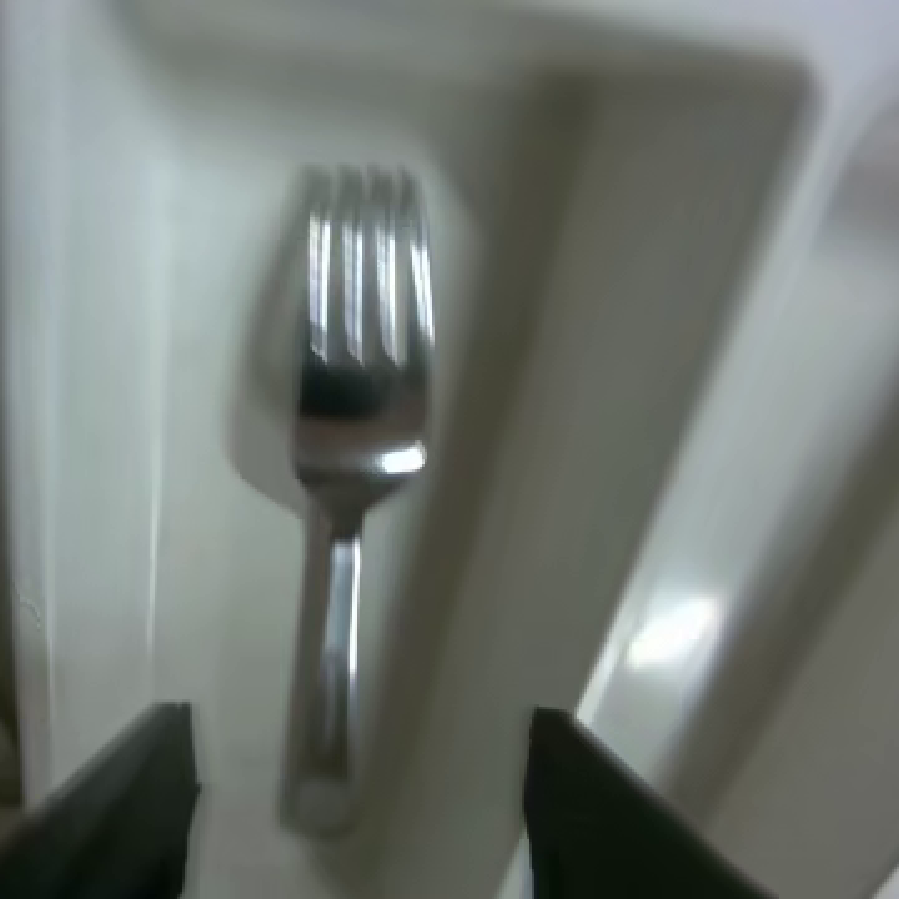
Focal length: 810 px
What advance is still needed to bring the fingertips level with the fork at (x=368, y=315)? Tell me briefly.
About 8.1cm, forward only.
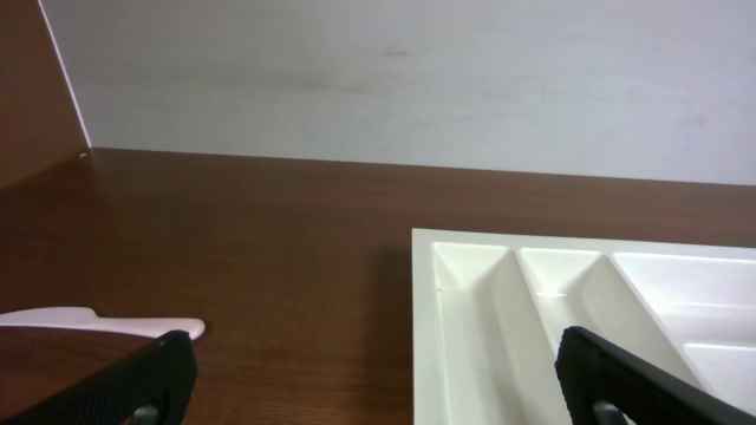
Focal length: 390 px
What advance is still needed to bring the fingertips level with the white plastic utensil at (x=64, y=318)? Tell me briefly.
About 17.7cm, forward only.
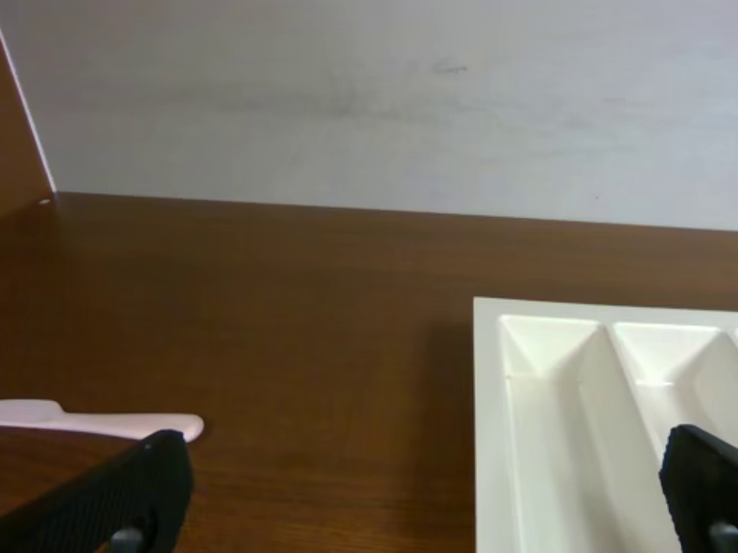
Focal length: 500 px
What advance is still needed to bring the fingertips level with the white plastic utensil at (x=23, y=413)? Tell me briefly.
About 17.8cm, forward only.
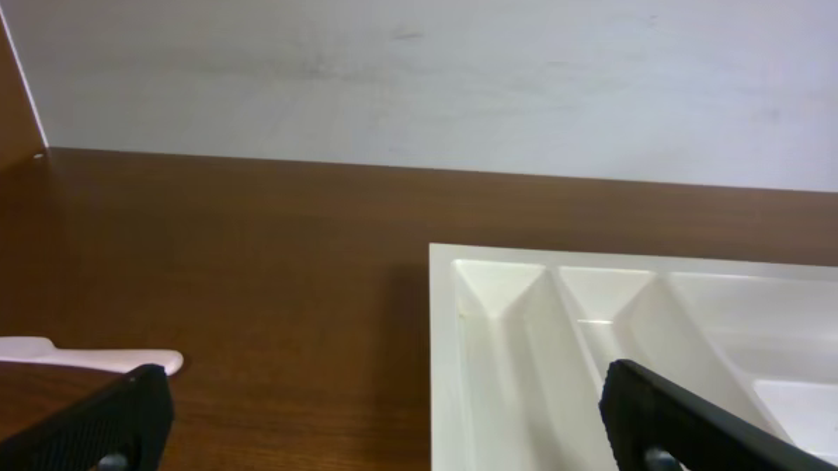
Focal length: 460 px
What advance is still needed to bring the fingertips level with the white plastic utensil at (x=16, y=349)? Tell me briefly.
About 17.7cm, forward only.
